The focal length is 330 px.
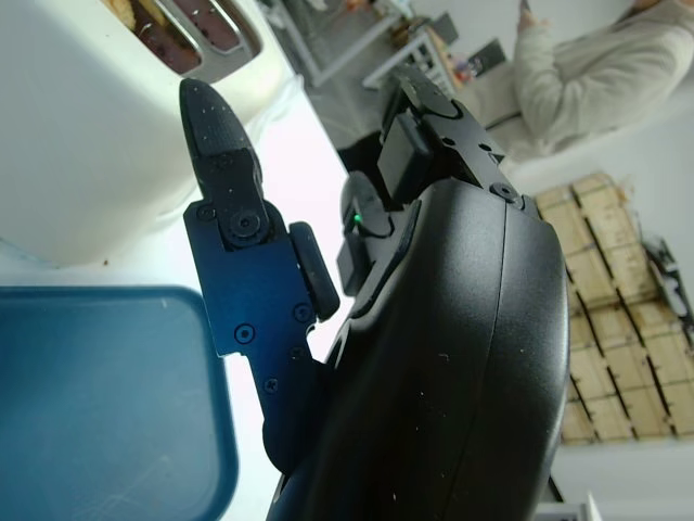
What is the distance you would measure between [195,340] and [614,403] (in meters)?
3.803

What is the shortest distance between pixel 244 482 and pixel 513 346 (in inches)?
10.08

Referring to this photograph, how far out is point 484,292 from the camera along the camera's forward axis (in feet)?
0.209

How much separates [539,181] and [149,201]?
352.1cm

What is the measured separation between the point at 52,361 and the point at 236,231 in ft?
0.616

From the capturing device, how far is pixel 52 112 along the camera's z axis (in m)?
0.120

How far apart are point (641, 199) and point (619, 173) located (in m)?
0.272

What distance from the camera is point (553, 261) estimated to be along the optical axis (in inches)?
2.82

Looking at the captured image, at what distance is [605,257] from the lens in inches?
110.29

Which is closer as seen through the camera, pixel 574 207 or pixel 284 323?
pixel 284 323

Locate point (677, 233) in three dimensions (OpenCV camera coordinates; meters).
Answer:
(2.725, -0.181, 2.556)

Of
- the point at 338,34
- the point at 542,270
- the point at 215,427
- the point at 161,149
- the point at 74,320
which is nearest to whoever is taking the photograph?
the point at 542,270

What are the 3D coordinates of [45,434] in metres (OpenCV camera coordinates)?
(-0.155, 0.094, 0.168)

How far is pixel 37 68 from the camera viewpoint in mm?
108

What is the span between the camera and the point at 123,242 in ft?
0.707

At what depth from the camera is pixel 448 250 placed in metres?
0.066

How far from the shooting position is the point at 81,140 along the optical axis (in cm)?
12.8

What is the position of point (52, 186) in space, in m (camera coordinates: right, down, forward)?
(-0.132, -0.033, 0.150)

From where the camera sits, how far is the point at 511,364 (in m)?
0.059

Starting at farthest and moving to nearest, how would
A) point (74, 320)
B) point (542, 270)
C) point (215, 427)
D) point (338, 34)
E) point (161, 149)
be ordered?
1. point (338, 34)
2. point (215, 427)
3. point (74, 320)
4. point (161, 149)
5. point (542, 270)

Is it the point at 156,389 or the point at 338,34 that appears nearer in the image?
the point at 156,389

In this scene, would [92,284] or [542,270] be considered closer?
[542,270]

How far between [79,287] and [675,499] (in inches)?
173.54
